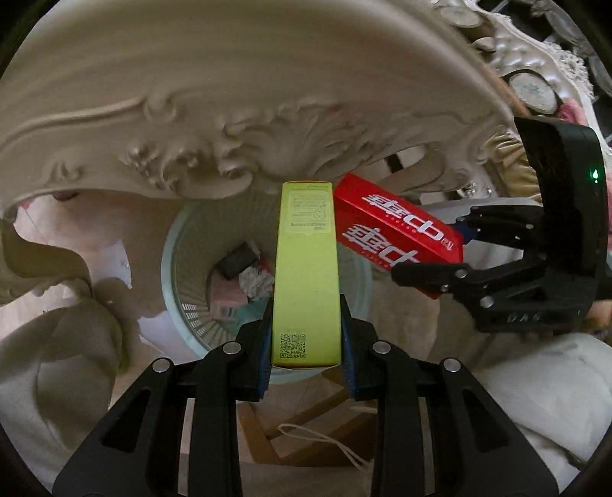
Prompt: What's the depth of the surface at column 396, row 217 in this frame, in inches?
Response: 5.7 inches

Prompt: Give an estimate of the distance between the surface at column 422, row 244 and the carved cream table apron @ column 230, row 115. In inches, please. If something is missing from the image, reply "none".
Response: 5.7 inches

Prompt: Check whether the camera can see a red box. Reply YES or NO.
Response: YES

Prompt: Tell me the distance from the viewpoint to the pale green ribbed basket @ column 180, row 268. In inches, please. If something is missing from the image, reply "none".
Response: 9.2 inches

